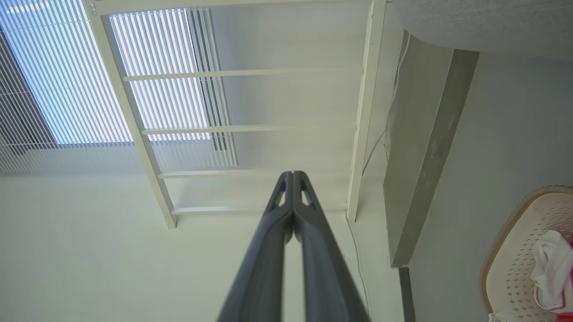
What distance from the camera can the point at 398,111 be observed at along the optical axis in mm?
844

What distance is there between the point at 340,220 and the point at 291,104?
57.2cm

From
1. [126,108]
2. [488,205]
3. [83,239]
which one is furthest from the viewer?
[83,239]

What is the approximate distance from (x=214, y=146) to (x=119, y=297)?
79.0 cm

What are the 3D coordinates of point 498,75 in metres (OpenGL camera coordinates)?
(0.496, 0.200, -0.488)

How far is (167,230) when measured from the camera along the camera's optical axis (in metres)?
1.029

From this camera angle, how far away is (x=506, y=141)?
480 mm

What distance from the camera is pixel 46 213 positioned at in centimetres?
107.2

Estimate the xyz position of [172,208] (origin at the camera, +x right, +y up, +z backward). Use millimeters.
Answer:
(-534, -225, -1015)

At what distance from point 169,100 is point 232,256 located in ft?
2.325

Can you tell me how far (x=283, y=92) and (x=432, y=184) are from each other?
2.172 feet

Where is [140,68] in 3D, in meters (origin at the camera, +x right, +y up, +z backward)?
(-0.519, 0.331, -0.763)

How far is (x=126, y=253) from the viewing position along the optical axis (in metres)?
0.998

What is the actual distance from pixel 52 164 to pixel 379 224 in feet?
5.735

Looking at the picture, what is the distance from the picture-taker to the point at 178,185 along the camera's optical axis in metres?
1.080

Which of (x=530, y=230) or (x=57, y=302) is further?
(x=57, y=302)

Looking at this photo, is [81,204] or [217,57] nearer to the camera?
[217,57]

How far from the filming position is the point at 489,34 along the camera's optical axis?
19.1 centimetres

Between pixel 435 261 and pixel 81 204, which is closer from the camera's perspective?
pixel 435 261

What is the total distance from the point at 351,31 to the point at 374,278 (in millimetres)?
1015

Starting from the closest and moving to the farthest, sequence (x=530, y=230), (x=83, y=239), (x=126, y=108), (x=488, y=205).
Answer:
(x=530, y=230) < (x=488, y=205) < (x=126, y=108) < (x=83, y=239)

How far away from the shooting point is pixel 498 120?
0.498m

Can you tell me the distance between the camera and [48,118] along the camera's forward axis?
1067 millimetres
